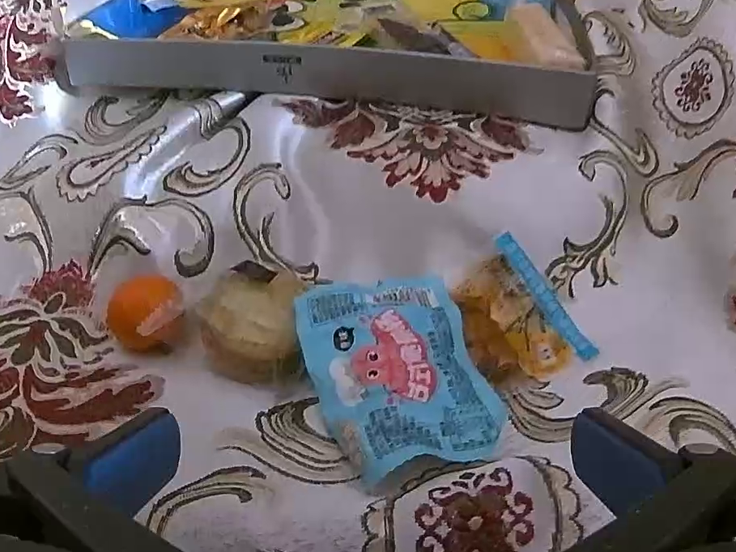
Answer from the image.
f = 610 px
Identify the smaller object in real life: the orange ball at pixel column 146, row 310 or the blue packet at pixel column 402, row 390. the orange ball
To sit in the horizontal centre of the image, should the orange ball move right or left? right
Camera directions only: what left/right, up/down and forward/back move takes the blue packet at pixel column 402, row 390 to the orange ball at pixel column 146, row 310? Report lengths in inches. left: 4 inches, up: 1 inch and forward: 2 inches
